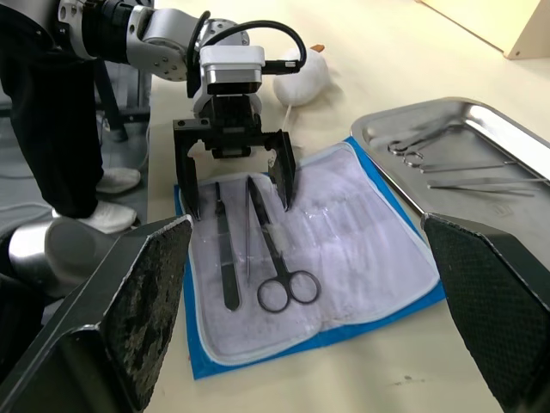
> How much distance separates the camera from the spot at pixel (504, 138)?
0.352 m
> Report the depth value at the spot at pixel (340, 208).
0.285 m
> Say which is more distant from the camera: the spot at pixel (89, 29) or the spot at pixel (287, 67).
The spot at pixel (89, 29)
> Please report the distance between the lens and the spot at pixel (321, 320).
0.226 m
> Please compare the spot at pixel (220, 297) and the spot at pixel (297, 210) and say which is nearer to the camera.
The spot at pixel (220, 297)
